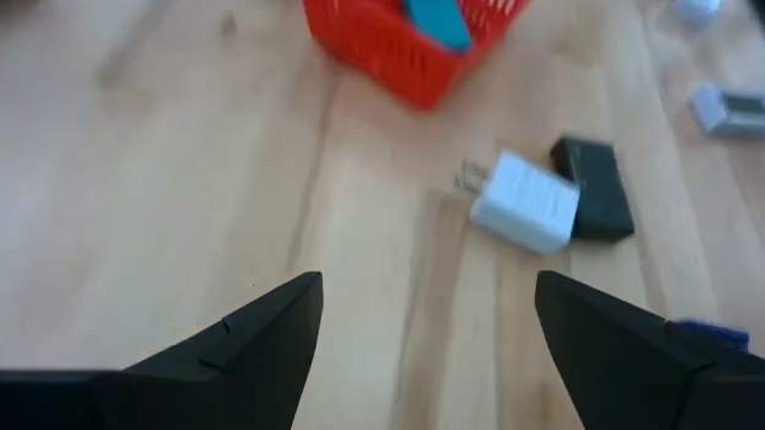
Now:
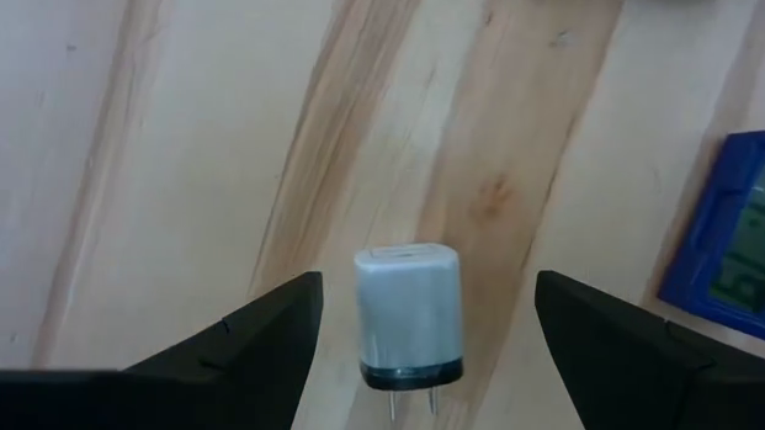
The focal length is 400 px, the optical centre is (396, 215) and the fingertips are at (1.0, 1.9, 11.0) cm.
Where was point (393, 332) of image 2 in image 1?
out of view
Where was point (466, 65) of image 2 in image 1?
[496, 314]
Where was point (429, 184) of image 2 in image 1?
[496, 400]
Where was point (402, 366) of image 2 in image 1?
out of view
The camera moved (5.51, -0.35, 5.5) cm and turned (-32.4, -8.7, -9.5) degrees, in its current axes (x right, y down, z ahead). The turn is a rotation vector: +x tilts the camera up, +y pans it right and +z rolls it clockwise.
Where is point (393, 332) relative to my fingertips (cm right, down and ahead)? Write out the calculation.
Match in image 1: out of view, so can't triangulate
Depth by eye ≈ 10.0 cm
Right of the camera = (x - centre x) * depth / focal length = (393 - 396) * 10.0 / 400 = -0.1 cm
Down from the camera = (y - centre y) * depth / focal length = (332 - 215) * 10.0 / 400 = 2.9 cm
Offset = (right, down, depth) - fingertips = (-0.1, 2.9, 10.0) - (1.0, 1.9, 11.0) = (-1.1, 1.0, -1.0) cm
Is that point where the fingertips would close? yes
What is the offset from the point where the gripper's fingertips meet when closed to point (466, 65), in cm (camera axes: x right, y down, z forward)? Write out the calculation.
Match in image 1: (496, 314)
Lens distortion: small
With the camera's turn undone = (496, 314) rotated by (32.4, 8.7, 9.5) degrees = (567, 103)
Parallax in x = 567 - 466 = 101 px
Pixels from centre = 567 - 396 = 171 px
Depth = (focal length * move right - pixels from centre * move ahead) / parallax = (400 * 5.51 - 171 * 5.5) / 101 = (2204 - 940.5) / 101 = 1263.5 / 101 = 12.5 cm
Right of the camera = (x - centre x) * depth / focal length = (466 - 396) * 12.5 / 400 = 2.2 cm
Down from the camera = (y - centre y) * depth / focal length = (65 - 215) * 12.5 / 400 = -4.7 cm
Offset = (right, down, depth) - fingertips = (2.2, -4.7, 12.5) - (1.0, 1.9, 11.0) = (1.2, -6.6, 1.5) cm
Is that point where the fingertips would close? no
